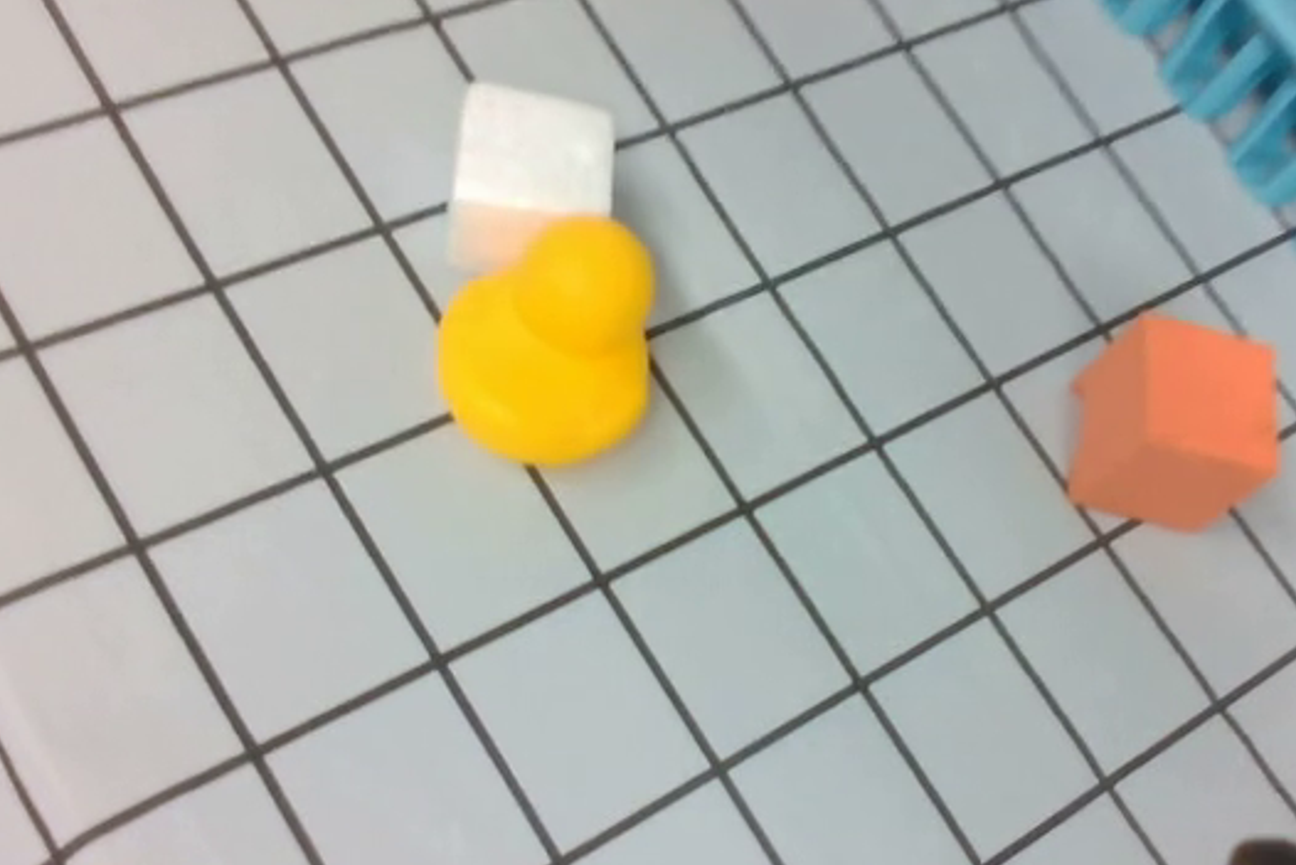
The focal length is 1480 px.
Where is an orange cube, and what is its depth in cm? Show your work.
Location: (1174, 417)
Edge pixels: (1075, 401), (1277, 445)
Span in pixels = sqrt((1277 - 1075)**2 + (445 - 401)**2) = 207 px
Physical span ~ 5.1 cm
Depth = focal length * physical span / span in pixels = 1480 * 5.1 / 207 = 36.5 cm
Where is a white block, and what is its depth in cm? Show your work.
Location: (530, 163)
Edge pixels: (455, 174), (612, 192)
Span in pixels = sqrt((612 - 455)**2 + (192 - 174)**2) = 158 px
Physical span ~ 3.4 cm
Depth = focal length * physical span / span in pixels = 1480 * 3.4 / 158 = 31.8 cm
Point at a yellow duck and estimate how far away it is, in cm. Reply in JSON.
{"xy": [548, 346], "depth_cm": 31.3}
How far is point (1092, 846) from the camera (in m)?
0.33
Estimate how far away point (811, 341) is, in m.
0.36
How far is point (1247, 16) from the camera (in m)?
0.41
